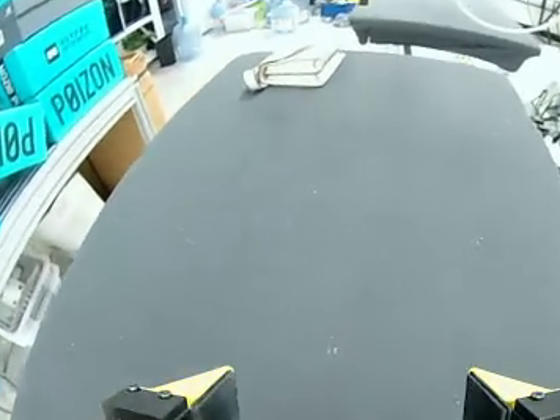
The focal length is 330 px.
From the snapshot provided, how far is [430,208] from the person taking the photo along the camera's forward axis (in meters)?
0.382

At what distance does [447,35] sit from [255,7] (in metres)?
3.442

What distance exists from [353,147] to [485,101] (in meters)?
0.329

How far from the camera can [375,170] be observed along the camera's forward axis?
44.6cm

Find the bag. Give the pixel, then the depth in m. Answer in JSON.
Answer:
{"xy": [296, 70], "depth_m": 0.669}

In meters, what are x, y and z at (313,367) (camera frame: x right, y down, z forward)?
(0.027, 0.141, 0.276)

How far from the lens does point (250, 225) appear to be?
1.347 ft

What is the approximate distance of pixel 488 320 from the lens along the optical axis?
27.0cm

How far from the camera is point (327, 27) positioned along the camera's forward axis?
11.366 feet

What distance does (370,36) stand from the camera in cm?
105.7

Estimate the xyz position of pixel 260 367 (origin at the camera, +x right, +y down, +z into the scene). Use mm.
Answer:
(-23, 144, 286)

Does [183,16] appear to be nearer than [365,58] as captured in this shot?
No

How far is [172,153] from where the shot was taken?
56.2cm

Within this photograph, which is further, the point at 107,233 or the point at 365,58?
the point at 365,58

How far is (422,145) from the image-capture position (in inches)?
18.63

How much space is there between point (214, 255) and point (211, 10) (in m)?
4.166

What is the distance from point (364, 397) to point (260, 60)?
2.610ft
